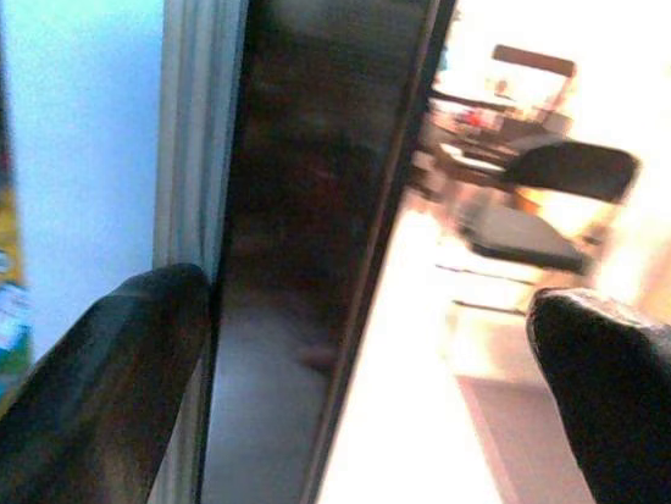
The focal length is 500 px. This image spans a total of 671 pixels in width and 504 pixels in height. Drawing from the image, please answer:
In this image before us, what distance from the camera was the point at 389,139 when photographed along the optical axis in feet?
0.274

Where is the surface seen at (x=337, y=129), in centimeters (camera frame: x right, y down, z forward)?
(0.0, -2.0, 8.3)

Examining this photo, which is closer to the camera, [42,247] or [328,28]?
[328,28]

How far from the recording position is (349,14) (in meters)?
0.075

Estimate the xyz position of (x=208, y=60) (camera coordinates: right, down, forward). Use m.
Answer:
(-0.021, -0.031, 0.081)

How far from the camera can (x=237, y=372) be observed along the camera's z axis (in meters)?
0.104

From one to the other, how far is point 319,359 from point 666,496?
0.202ft

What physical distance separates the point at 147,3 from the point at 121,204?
0.122ft

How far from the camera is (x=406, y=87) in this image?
0.080m

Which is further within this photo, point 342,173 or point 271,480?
point 271,480

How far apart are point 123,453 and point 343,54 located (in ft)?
0.213

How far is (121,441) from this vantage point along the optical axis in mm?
62

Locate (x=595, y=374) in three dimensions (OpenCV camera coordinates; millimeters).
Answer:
(41, 19, 79)

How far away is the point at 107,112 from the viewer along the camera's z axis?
0.090 m

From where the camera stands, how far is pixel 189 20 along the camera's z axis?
7.8 centimetres

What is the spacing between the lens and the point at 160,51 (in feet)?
0.282

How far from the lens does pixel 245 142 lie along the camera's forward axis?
82mm

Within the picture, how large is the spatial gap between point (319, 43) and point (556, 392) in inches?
2.87

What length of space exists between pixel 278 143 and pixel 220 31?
19 mm

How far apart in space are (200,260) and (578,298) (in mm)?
70

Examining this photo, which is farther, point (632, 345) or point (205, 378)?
point (205, 378)
